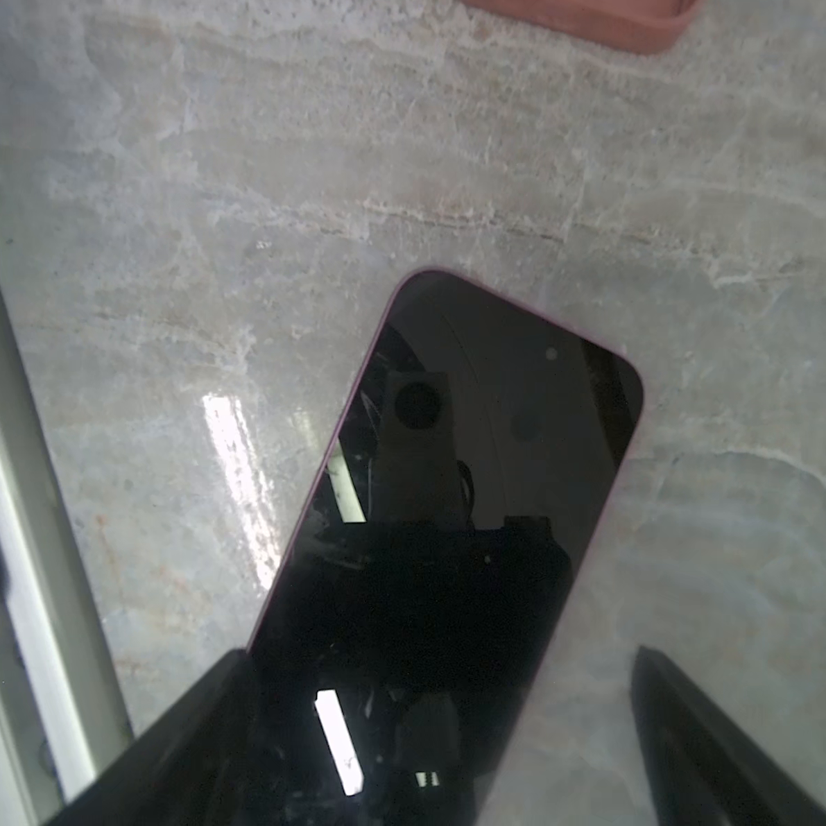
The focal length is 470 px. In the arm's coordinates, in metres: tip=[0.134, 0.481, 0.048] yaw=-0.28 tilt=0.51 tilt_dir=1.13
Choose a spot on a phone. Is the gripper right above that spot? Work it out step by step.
Phone: pixel (483, 462)
Spot straight below the gripper: (429, 617)
Error right in the image ≈ 0.015 m
Error up in the image ≈ 0.039 m
Image right, in the arm's axes = (cos(yaw), sin(yaw)) = (cos(-0.28), sin(-0.28)) = (0.961, -0.276)
Image up, in the arm's axes = (-sin(yaw), cos(yaw)) = (0.276, 0.961)
Move = error right × image right + error up × image up = 0.015 × (0.961, -0.276) + 0.039 × (0.276, 0.961) = (0.025, 0.033) m
Goal = tip + move = (0.134, 0.481) + (0.025, 0.033) = (0.159, 0.514) m
Distance to move = √(0.025² + 0.033²) = 0.041 m
Lined up (within 0.02 m)? 0.041 ≥ 0.02, so no
